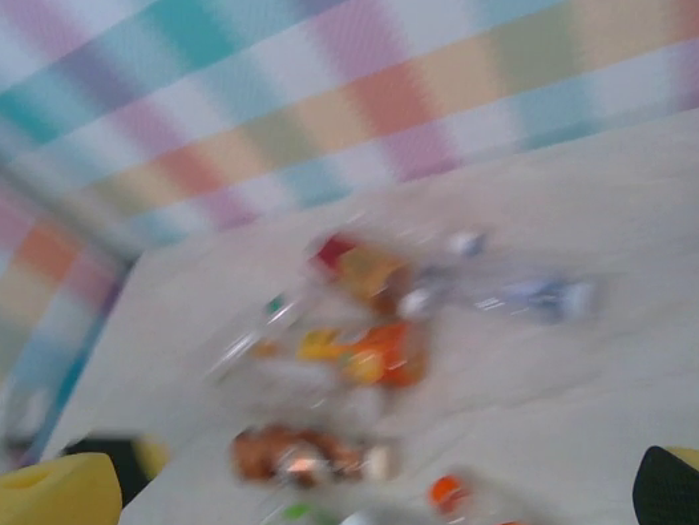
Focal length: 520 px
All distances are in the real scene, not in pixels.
Kindly provide the distance between the spot at (x=85, y=492) and the spot at (x=249, y=452). 0.460 m
What distance is the spot at (x=424, y=367) from the camera at? 0.541 m
How far into the scene is the spot at (x=12, y=414), counting from the camera? 0.394 m
Is the spot at (x=85, y=492) set back farther from the camera than the spot at (x=255, y=164)? Reply YES or NO. NO
